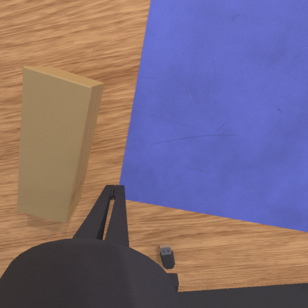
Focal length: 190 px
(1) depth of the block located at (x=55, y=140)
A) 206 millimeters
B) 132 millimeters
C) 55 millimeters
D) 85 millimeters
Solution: B) 132 millimeters
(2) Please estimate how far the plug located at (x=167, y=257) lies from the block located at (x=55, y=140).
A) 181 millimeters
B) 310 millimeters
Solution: A) 181 millimeters
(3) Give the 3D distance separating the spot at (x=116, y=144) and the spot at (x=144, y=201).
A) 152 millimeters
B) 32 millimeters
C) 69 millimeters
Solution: C) 69 millimeters
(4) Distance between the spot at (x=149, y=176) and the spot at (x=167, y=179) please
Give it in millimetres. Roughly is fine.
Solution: 19 millimeters.
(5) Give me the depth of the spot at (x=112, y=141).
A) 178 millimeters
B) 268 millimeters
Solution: A) 178 millimeters
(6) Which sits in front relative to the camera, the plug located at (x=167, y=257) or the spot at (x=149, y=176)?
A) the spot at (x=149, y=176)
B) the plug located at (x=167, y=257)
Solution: A) the spot at (x=149, y=176)
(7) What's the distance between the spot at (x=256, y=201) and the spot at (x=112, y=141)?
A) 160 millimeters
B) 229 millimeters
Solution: A) 160 millimeters
